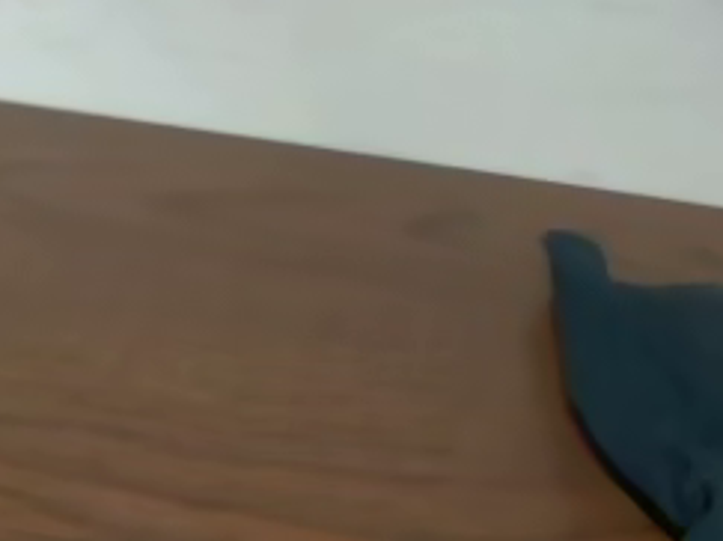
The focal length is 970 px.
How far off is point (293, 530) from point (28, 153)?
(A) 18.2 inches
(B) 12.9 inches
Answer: (B)
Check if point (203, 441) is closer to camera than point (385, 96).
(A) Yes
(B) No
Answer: (A)
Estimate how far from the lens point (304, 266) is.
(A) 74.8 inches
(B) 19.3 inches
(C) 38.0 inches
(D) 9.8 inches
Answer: (B)
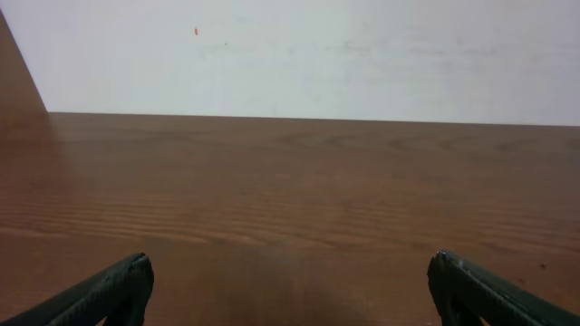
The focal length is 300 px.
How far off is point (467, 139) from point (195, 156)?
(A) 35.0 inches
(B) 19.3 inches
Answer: (B)
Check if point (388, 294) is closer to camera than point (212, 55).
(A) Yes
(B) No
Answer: (A)
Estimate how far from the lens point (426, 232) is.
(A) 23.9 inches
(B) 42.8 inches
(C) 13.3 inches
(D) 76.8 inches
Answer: (C)
